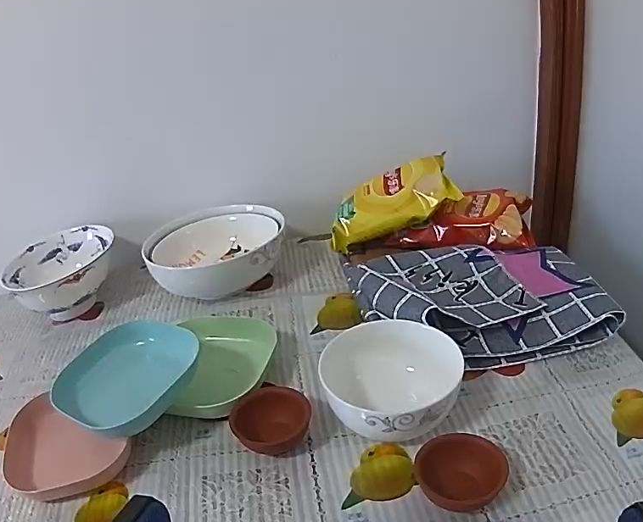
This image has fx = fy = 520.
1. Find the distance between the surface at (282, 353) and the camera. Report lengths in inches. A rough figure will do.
22 in
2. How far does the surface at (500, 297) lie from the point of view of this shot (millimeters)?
552 mm
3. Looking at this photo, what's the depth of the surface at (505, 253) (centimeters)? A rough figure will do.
62 cm
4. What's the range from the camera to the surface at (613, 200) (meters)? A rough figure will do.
0.68 m
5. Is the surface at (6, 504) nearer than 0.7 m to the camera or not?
Yes
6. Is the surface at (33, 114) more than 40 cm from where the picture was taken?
Yes
